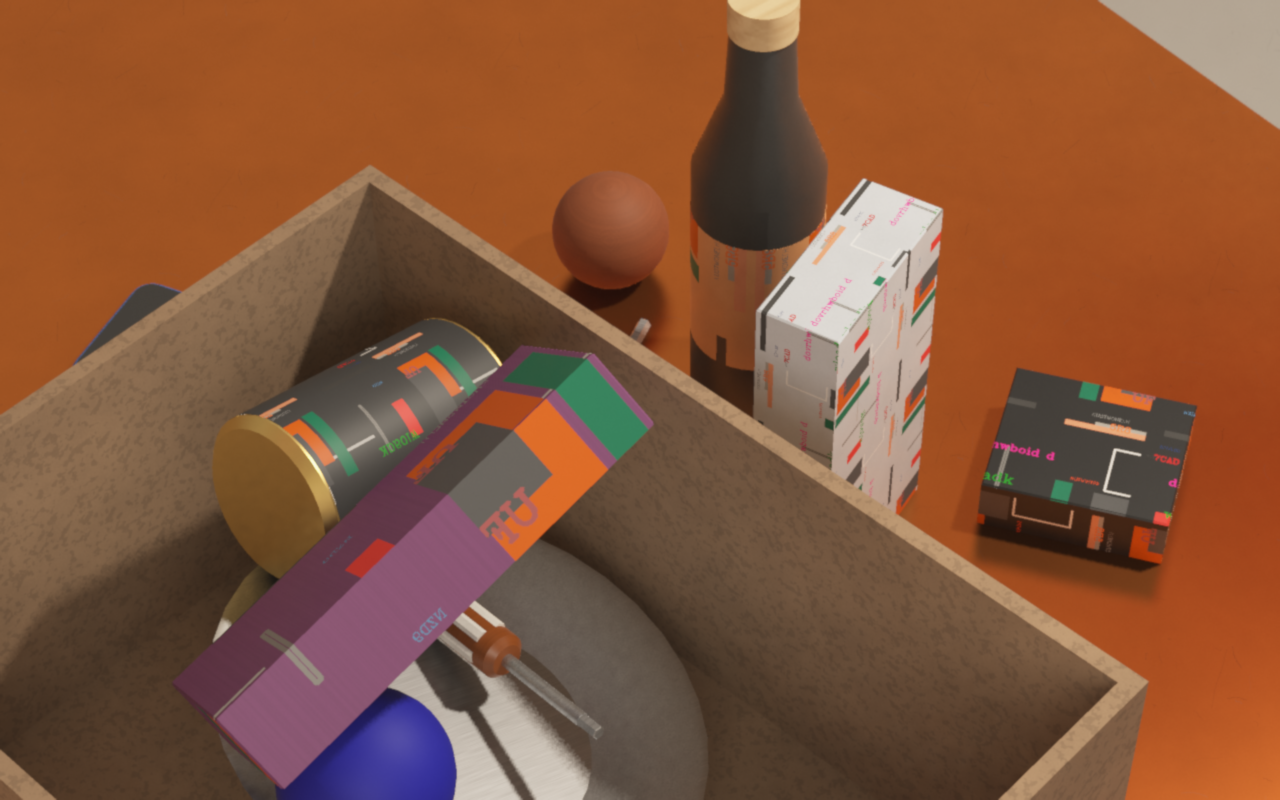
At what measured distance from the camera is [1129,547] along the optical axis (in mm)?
1224

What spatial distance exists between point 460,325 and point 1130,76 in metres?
0.486

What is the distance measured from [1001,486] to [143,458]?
1.229ft

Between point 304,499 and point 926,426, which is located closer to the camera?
point 304,499

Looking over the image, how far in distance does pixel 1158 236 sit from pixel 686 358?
249 millimetres

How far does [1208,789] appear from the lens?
1143 millimetres

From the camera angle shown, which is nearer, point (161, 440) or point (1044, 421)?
point (161, 440)

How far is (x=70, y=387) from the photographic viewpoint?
3.525 ft

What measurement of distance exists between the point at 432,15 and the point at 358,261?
13.90 inches

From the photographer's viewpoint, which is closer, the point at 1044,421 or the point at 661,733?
the point at 661,733

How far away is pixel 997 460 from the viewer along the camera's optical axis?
123.3cm

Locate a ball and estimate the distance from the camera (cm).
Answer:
[610,230], 130.8 cm

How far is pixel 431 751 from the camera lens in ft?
3.271

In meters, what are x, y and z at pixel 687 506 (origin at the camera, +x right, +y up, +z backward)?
(0.019, -0.043, -1.115)

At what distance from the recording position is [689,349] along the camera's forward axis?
132.0 cm

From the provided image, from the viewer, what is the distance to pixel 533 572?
1.156m

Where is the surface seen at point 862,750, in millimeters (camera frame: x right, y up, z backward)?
(90, -143, -1124)

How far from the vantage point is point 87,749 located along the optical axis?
116.0 cm
